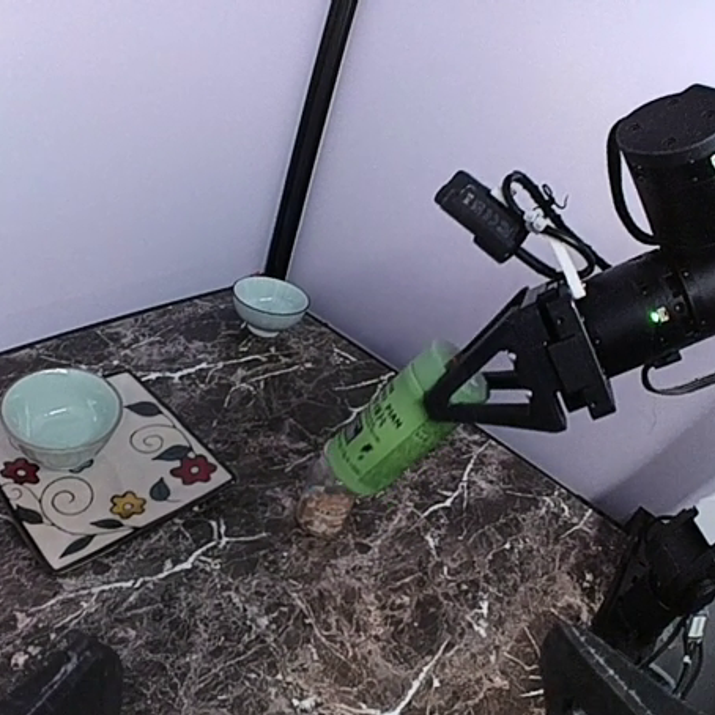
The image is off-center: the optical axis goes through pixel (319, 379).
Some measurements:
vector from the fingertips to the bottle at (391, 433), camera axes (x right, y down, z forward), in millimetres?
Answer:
[41, -21, 235]
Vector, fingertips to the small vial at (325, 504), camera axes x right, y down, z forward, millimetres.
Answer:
[2, 60, 397]
